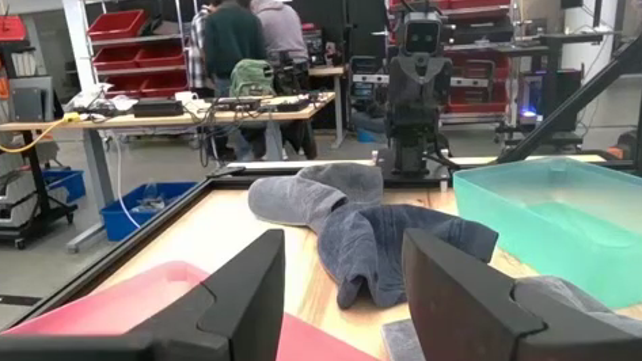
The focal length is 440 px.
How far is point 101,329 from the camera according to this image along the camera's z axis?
35.4 cm

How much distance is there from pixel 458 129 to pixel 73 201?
3.349m

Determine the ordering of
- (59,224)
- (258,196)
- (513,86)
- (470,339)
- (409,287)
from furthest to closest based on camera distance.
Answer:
(513,86) → (59,224) → (258,196) → (409,287) → (470,339)

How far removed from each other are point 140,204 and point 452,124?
2809 millimetres

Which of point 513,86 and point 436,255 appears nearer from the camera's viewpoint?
point 436,255

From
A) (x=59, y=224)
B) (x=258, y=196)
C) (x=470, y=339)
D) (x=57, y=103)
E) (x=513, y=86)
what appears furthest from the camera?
(x=513, y=86)

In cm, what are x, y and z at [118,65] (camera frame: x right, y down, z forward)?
(-201.4, -114.2, 427.9)

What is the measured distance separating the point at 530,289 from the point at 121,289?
14.41 inches

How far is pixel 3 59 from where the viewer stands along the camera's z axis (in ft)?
8.351

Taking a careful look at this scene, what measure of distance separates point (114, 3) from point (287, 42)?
2.307 m

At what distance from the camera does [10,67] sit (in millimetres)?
2583

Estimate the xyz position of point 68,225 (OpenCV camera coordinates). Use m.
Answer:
(-1.807, 0.325, 3.071)

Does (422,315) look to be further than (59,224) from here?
No

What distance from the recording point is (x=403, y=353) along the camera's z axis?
1.202ft

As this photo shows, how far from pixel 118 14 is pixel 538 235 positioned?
4675 millimetres

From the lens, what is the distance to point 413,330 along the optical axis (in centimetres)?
39.3

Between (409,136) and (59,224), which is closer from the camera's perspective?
(409,136)

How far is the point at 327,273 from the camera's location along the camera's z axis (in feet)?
1.639

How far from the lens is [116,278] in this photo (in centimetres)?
51.8

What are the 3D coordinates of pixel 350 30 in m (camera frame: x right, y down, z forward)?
(0.277, -1.401, 4.095)

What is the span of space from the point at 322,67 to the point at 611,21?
7.822 ft

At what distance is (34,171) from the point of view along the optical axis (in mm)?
2849

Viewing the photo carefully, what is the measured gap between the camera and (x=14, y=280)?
7.737 feet
